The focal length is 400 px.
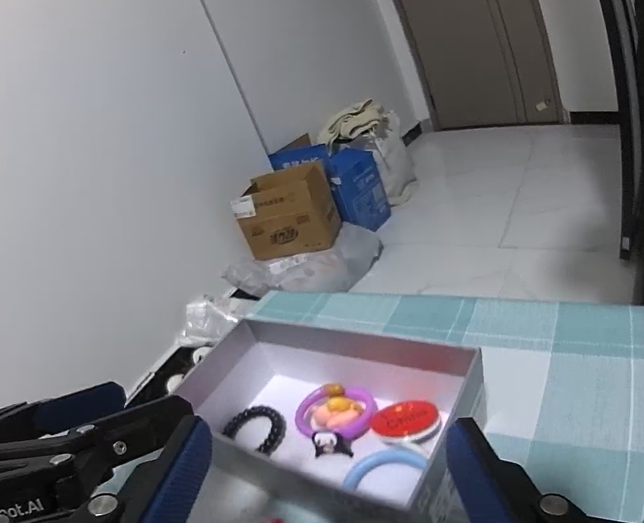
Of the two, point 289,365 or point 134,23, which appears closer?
point 289,365

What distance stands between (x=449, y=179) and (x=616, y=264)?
92.1 cm

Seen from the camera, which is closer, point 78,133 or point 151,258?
point 78,133

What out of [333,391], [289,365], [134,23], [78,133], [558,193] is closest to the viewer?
[333,391]

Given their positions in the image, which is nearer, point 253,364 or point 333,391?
point 333,391

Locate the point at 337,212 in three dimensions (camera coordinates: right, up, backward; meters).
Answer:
(0.051, 0.166, -1.360)

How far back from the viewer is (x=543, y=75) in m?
1.86

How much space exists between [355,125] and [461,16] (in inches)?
50.05

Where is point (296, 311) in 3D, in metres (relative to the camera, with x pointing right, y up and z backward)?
(-0.025, -0.050, -0.399)

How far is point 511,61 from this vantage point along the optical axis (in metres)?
1.93

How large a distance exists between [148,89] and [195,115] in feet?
0.59

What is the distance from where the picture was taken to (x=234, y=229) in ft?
4.22

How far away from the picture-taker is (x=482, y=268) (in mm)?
1069

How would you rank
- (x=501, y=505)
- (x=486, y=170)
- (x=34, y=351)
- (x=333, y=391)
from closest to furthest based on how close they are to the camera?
1. (x=501, y=505)
2. (x=333, y=391)
3. (x=34, y=351)
4. (x=486, y=170)

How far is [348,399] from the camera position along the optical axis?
0.807 ft

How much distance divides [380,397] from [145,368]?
0.96m

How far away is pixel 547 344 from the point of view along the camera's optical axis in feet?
0.82

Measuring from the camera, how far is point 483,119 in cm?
222.9

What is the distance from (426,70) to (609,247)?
1750 mm

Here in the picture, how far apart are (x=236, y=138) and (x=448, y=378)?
122.5cm

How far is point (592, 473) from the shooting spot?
15.7 cm

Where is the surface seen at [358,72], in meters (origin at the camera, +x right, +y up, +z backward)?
(0.176, 0.966, -1.889)

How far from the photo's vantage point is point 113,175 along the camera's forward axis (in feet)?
3.12
